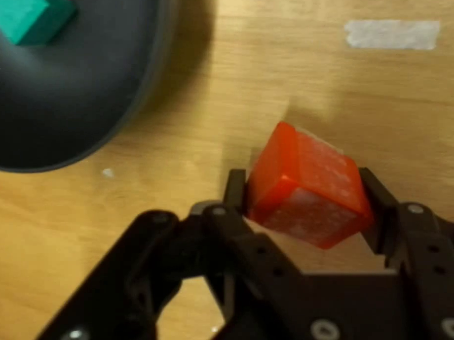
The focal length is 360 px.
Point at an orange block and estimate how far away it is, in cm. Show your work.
Position in the image: (310, 185)
Edge pixels: (255, 163), (370, 223)
Apparent span = √((370 − 255)² + (223 − 163)²) = 130 px
Real span ≈ 5.1 cm
Depth = focal length × real span ÷ apparent span = 360 × 5.1 ÷ 130 = 14.1 cm
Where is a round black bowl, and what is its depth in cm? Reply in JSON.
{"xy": [42, 108], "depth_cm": 20.9}
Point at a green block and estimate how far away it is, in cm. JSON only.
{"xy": [19, 13], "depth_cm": 18.1}
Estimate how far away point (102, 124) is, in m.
0.183
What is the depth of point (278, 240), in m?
0.225
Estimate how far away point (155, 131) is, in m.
0.220
